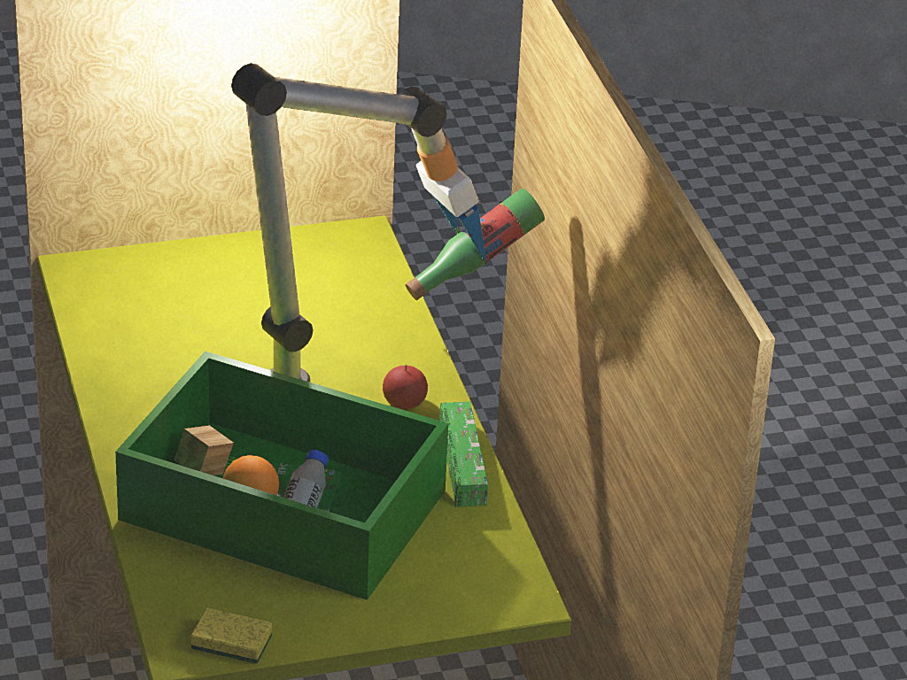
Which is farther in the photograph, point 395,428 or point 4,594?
point 4,594

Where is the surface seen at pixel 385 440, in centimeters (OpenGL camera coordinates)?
(-9.5, -14.1, -389.3)

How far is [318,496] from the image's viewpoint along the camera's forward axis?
3806 mm

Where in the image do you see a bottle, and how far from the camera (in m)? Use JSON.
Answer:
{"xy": [494, 237], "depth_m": 4.152}

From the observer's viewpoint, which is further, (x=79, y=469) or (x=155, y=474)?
(x=79, y=469)

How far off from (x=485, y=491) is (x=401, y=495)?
0.181m

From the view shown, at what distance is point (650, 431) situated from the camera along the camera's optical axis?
13.071 ft

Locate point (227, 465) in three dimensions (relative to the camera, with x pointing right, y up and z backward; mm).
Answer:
(-320, -177, -3921)

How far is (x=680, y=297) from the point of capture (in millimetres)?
3778

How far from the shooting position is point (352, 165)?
14.474ft

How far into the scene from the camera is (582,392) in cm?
429.6

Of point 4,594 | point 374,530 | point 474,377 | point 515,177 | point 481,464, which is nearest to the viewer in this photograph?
point 374,530

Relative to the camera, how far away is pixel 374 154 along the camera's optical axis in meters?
4.411

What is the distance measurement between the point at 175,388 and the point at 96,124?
556 mm

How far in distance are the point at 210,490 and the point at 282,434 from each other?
10.28 inches

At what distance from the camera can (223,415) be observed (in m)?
3.996

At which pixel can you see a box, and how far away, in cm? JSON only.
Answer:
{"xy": [464, 455], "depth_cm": 392.0}

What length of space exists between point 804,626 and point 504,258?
4.159 feet

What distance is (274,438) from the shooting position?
13.057ft
